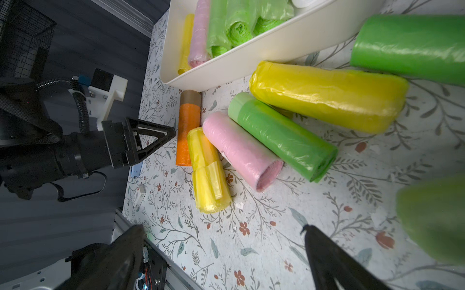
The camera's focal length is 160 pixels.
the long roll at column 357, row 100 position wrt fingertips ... Right 11cm, up 6cm, forward 8cm.
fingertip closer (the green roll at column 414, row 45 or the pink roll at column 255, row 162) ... The pink roll.
